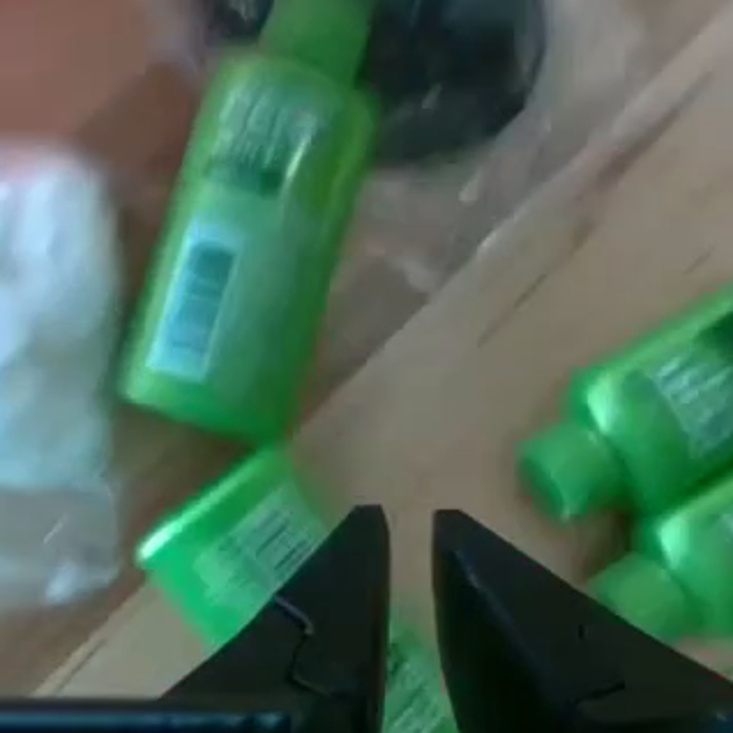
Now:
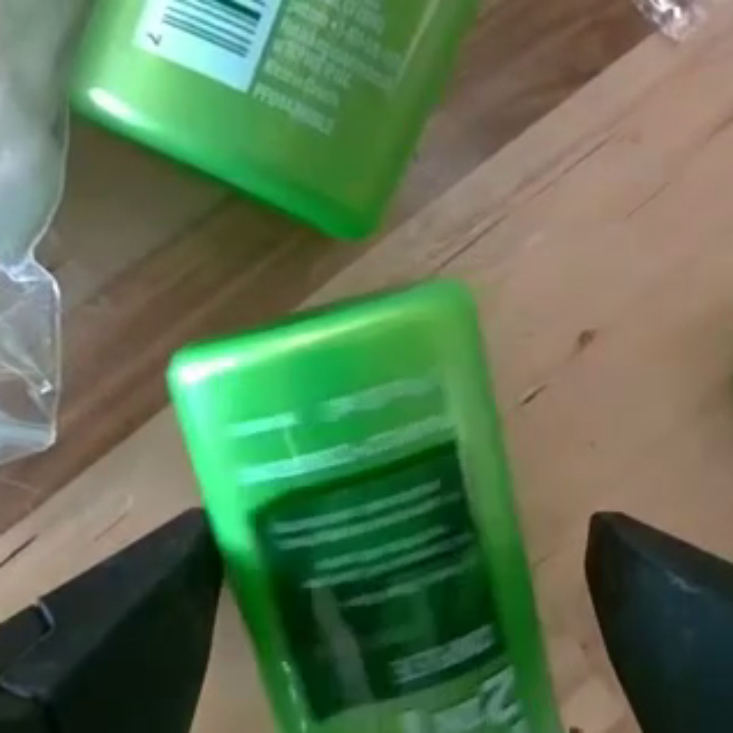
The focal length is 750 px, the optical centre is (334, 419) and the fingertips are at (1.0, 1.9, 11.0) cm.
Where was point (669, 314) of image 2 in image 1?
[471, 451]
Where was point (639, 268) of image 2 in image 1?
[449, 426]
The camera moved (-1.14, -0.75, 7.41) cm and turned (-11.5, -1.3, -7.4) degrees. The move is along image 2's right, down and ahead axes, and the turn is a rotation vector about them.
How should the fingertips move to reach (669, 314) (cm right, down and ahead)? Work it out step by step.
Same point in image 1: (471, 451)
Lens distortion: small
Without the rotation = (471, 451) rotated by (11.5, 1.3, 7.4) degrees = (495, 319)
Disparity in x = 495 − 669 = -174 px
Pixels from centre = 495 − 334 = 161 px
Depth = (focal length × move right − pixels from centre × move ahead) ÷ disparity = (750 × (-1.14) − 161 × 7.41) ÷ (-174) = (-855 − 1193.01) ÷ (-174) = -2048.01 ÷ (-174) = 11.8 cm
Right of the camera = (x − centre x) × depth ÷ focal length = (669 − 334) × 11.8 ÷ 750 = 5.3 cm
Down from the camera = (y − centre y) × depth ÷ focal length = (314 − 419) × 11.8 ÷ 750 = -1.7 cm
Offset = (right, down, depth) − fingertips = (5.3, -1.7, 11.8) − (1.0, 1.9, 11.0) = (4.3, -3.6, 0.8) cm
Between the fingers? no
